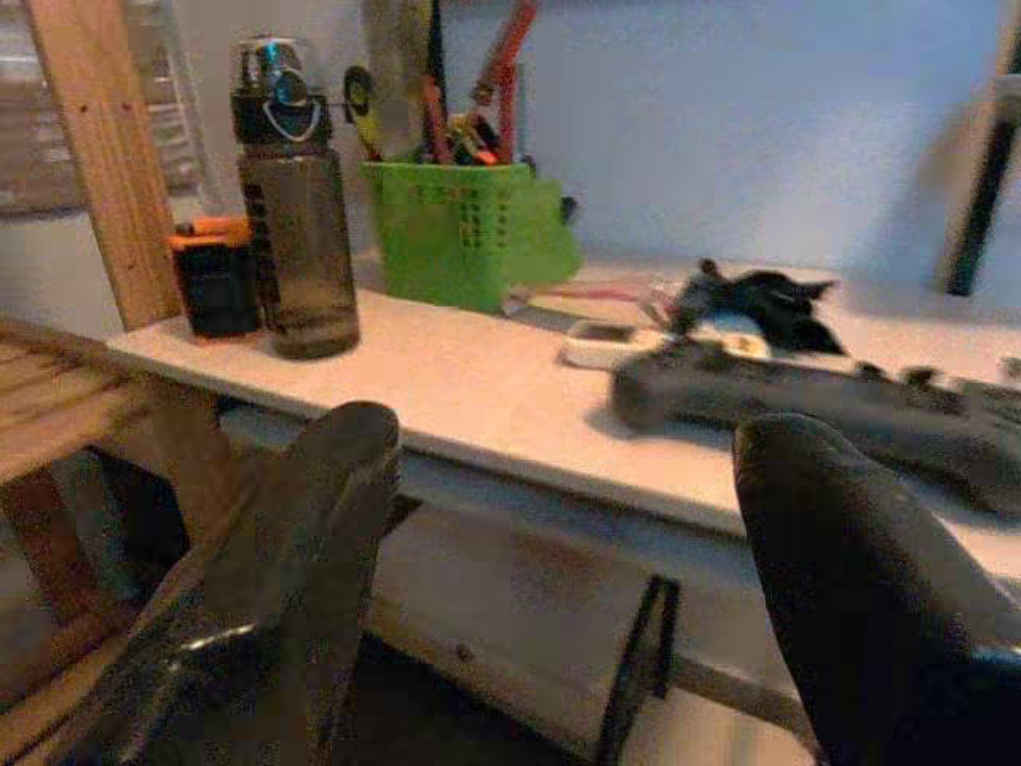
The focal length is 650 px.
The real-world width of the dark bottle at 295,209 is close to 7.1 cm.
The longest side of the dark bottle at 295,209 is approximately 22.7 cm.
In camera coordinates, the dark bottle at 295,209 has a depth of 46.7 cm.
